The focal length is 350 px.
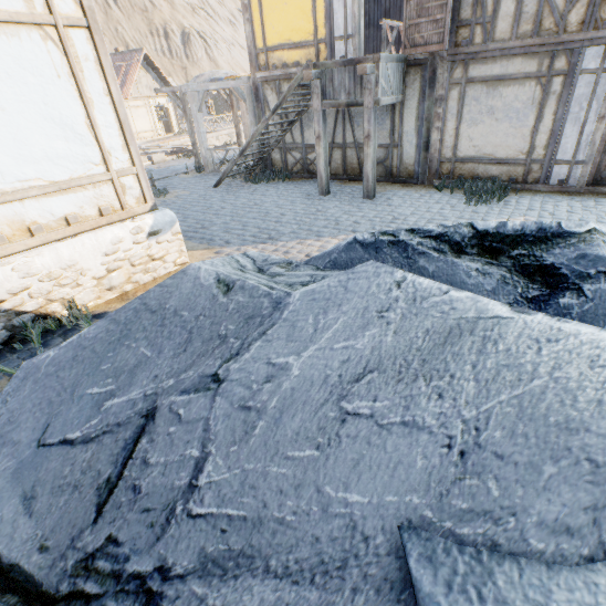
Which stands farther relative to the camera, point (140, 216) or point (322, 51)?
point (322, 51)

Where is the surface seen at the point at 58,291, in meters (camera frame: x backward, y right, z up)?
(-5.11, -3.42, 0.15)

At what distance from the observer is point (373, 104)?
8.34 m

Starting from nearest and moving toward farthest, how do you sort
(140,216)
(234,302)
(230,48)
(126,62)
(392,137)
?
(234,302) → (140,216) → (392,137) → (126,62) → (230,48)

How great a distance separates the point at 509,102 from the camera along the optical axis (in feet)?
27.8

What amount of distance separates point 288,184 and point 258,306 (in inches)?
410

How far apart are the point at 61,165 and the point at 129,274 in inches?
67.2

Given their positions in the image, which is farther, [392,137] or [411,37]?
[392,137]

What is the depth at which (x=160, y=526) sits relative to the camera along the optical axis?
1807 mm

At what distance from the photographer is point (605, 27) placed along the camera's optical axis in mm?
7092

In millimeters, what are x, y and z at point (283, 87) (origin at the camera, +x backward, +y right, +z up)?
(-11327, -566, 6594)

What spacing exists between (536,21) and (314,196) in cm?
602

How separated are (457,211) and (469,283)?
6.27 m

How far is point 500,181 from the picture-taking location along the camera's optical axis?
8967mm

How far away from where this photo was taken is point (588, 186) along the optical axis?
8.31 m

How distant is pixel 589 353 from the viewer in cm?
162

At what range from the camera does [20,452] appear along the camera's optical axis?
2326 millimetres

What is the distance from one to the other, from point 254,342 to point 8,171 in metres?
4.63

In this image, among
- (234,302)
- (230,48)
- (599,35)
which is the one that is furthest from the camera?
(230,48)

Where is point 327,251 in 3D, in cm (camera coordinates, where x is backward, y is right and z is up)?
(-320, 23, 45)

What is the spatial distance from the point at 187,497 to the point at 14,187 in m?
4.89

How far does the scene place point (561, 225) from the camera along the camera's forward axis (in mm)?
2365
